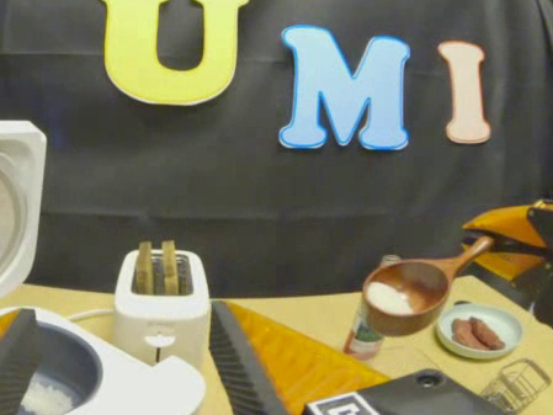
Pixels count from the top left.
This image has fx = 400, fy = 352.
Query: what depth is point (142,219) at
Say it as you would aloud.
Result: eighty-six centimetres
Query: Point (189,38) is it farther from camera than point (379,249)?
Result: no
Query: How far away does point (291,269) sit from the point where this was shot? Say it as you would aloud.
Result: one hundred one centimetres
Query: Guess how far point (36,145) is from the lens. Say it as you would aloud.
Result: thirty-six centimetres
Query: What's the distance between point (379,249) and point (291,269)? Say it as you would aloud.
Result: twenty-six centimetres
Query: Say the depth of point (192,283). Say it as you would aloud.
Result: fifty-eight centimetres
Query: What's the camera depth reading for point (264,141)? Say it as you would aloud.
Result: ninety-one centimetres
